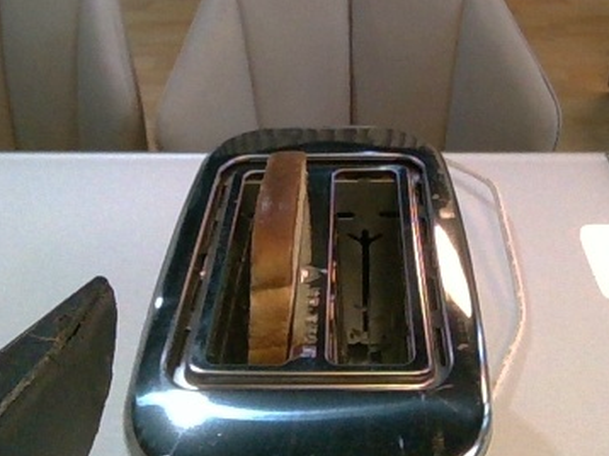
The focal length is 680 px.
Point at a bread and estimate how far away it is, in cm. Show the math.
Pixel: (283, 249)
Edges: (251, 255), (298, 260)
Apparent size = √((298 - 251)² + (260 - 255)²) = 47 px
Physical size ≈ 2.1 cm
Distance = focal length · physical size / apparent size = 680 · 2.1 / 47 = 30.4 cm
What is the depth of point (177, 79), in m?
0.832
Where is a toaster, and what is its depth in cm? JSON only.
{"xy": [305, 421], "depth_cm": 26.4}
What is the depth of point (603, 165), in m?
0.742
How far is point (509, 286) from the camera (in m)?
0.586
